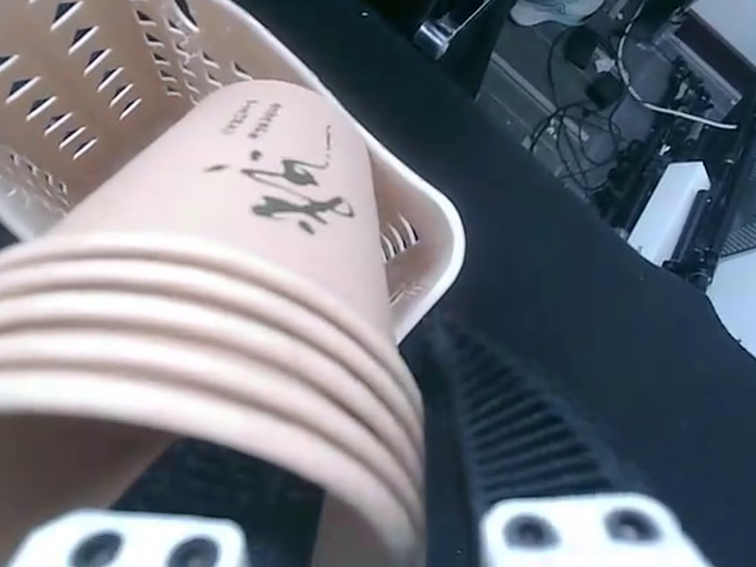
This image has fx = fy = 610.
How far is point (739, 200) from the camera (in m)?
0.851
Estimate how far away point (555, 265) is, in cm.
37.4
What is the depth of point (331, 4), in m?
0.365
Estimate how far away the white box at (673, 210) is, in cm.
84.8
